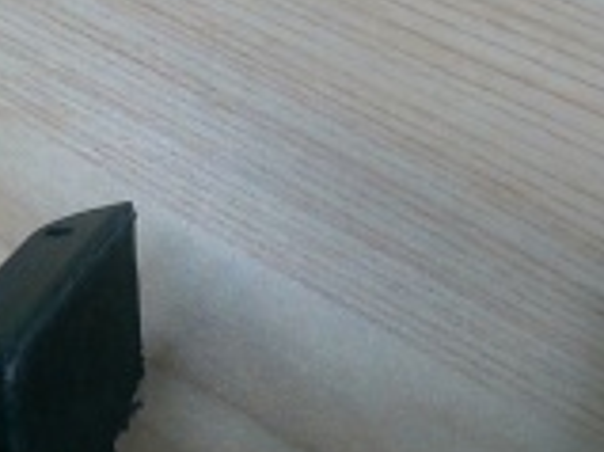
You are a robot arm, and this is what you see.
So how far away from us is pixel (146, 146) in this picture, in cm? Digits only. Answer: 12.3
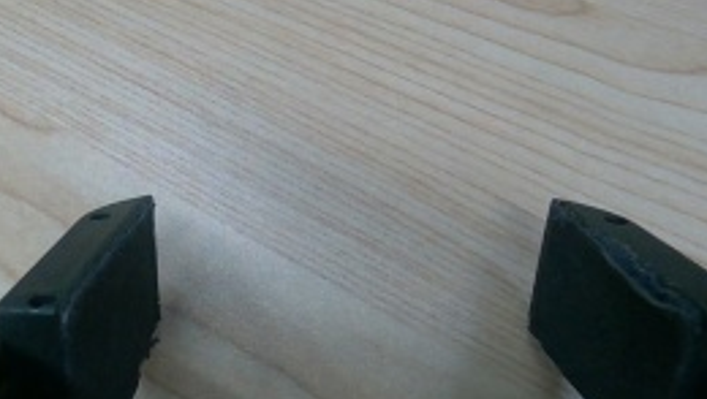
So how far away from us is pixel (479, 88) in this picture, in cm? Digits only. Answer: 13.5
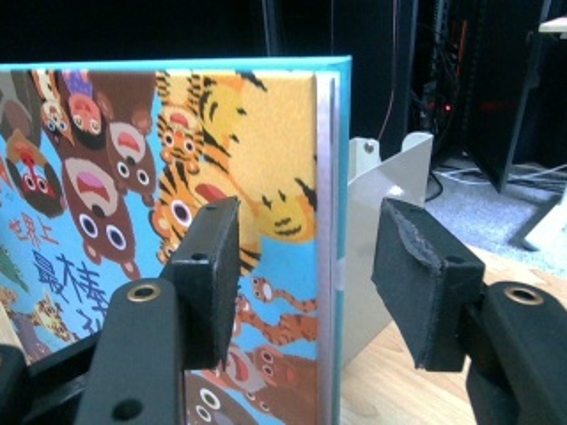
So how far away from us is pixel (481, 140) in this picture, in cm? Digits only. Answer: 180.0
